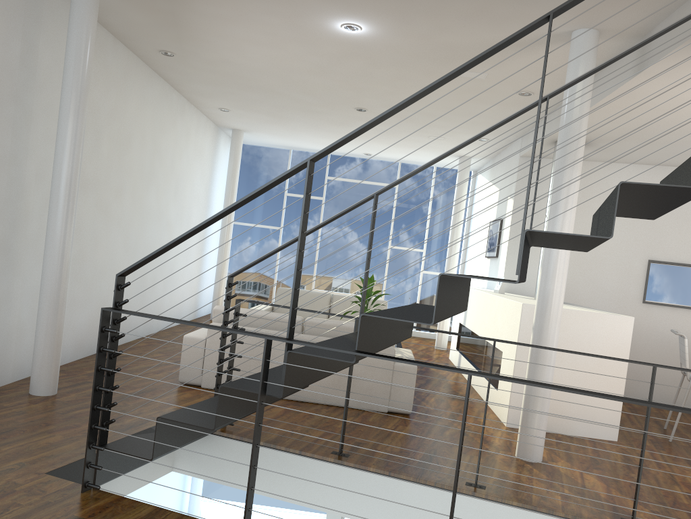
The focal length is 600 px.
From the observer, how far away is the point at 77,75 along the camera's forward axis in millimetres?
3383

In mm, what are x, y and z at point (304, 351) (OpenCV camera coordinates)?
(-144, 266, 2103)

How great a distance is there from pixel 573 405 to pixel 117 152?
3856mm

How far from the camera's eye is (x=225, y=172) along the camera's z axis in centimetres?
804

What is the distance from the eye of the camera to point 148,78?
5.11m

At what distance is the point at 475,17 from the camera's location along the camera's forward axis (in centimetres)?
329

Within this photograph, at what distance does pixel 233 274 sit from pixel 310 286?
5415mm

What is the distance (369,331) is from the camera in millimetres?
2124

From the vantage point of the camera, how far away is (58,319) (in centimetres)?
345

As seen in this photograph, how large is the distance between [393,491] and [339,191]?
6020 millimetres

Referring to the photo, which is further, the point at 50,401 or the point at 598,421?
the point at 598,421

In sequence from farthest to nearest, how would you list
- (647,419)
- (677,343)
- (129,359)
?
1. (677,343)
2. (129,359)
3. (647,419)

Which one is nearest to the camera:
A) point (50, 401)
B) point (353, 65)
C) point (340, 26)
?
point (50, 401)

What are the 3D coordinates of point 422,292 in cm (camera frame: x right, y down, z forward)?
(110, 24, 848)

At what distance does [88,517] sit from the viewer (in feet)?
6.83

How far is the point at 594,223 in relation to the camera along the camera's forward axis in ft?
8.06

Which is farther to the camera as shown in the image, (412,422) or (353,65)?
(353,65)

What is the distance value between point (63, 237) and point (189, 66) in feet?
7.10

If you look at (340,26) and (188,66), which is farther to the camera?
(188,66)

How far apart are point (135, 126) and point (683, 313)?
16.8 feet

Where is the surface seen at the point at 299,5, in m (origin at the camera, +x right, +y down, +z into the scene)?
(-0.26, -1.54, 3.42)

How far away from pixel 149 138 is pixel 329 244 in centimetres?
362

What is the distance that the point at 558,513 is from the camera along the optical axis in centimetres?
266
